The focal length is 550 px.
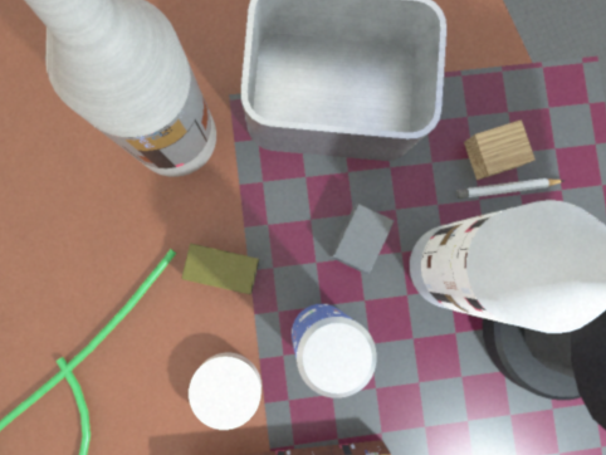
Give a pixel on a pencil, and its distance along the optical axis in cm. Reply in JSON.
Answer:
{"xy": [506, 187], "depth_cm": 49.9}

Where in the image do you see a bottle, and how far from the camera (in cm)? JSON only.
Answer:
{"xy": [553, 265], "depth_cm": 27.3}

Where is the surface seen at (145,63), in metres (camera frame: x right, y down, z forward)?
(-0.083, -0.086, 0.287)

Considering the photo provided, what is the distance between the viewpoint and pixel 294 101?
501 mm

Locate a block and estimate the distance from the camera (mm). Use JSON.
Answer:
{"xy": [499, 150], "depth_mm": 480}

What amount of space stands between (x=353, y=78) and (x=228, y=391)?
0.301m

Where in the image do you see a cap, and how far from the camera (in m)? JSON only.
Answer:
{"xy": [225, 391], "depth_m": 0.458}

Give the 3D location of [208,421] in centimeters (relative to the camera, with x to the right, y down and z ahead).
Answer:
(-8.0, 16.2, 45.5)

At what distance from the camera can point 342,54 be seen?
19.92 inches

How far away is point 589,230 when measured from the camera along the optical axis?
0.269 m

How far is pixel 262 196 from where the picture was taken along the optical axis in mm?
496

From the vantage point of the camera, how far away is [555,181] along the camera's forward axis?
503mm

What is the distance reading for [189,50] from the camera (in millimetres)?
503

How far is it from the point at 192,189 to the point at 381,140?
0.177 meters

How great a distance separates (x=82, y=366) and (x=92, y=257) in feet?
0.315

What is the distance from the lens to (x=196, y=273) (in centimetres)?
46.3

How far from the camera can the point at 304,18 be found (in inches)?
18.51
